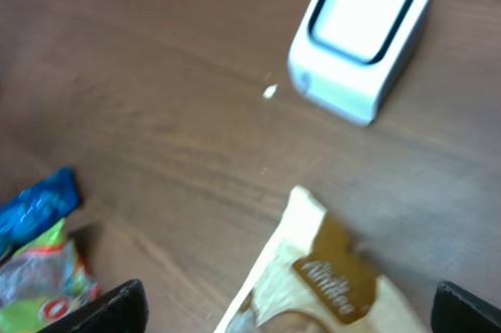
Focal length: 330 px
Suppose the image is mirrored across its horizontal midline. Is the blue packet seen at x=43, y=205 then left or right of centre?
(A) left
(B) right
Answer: (A) left
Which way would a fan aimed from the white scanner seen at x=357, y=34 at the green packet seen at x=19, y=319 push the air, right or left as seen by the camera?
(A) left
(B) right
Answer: (A) left
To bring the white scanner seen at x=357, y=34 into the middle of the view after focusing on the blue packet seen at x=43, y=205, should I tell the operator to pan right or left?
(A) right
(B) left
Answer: (A) right
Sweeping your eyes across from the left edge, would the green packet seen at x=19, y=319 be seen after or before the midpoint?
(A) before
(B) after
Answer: (A) before
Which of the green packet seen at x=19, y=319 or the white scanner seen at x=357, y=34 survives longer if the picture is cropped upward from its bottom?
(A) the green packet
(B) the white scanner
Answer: (B) the white scanner
